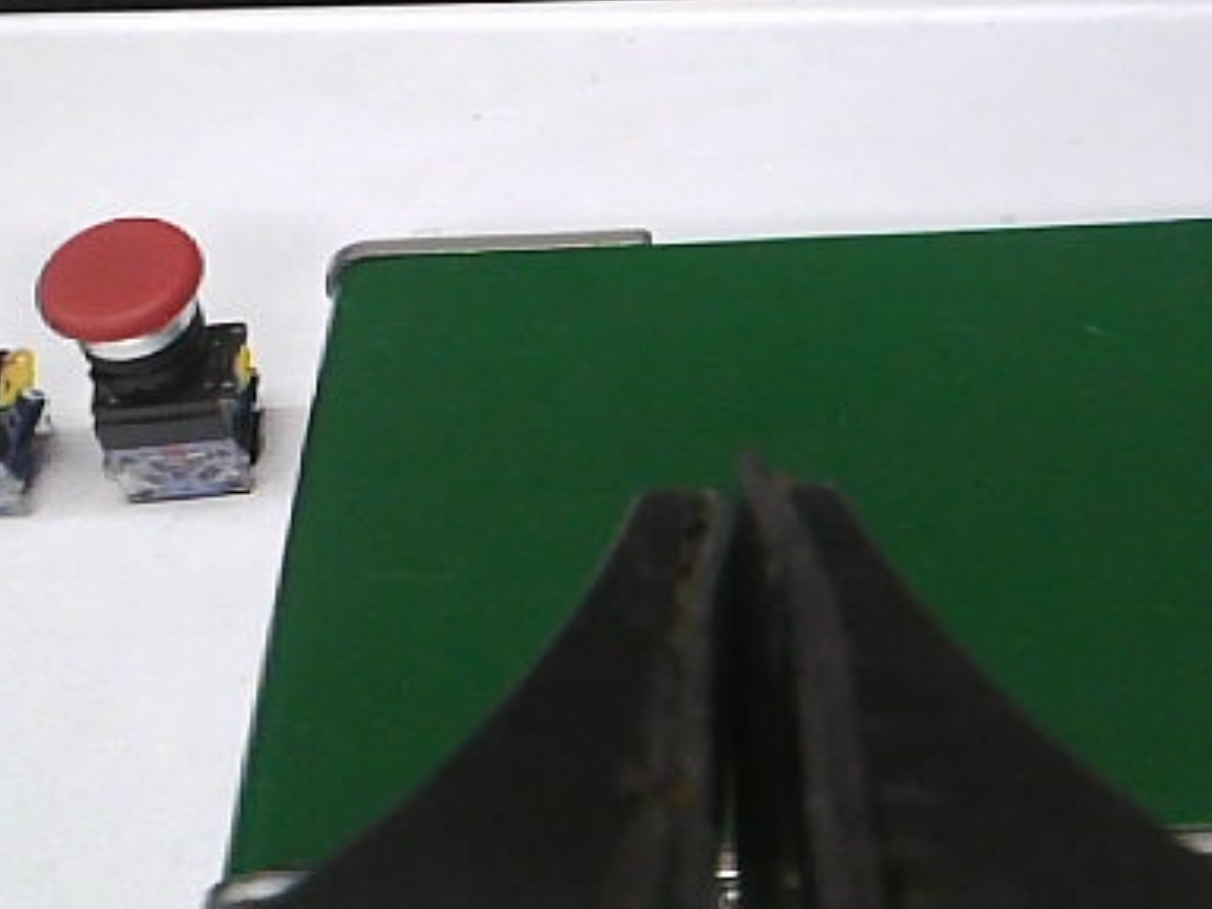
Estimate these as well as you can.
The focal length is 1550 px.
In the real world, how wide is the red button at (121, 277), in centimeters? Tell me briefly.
To fit around the red button at (121, 277), the fingers should spread 3.8cm.
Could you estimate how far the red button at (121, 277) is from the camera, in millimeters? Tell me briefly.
The red button at (121, 277) is at a depth of 374mm.
